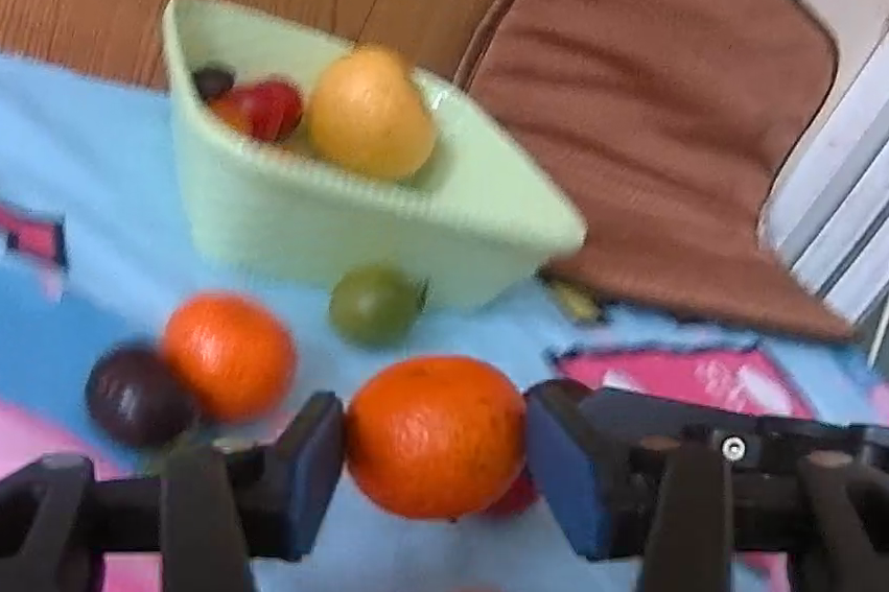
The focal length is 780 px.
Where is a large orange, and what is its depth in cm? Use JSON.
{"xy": [436, 435], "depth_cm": 14.0}
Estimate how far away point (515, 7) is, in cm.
46.7
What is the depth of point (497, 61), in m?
0.481
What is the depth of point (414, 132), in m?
0.362
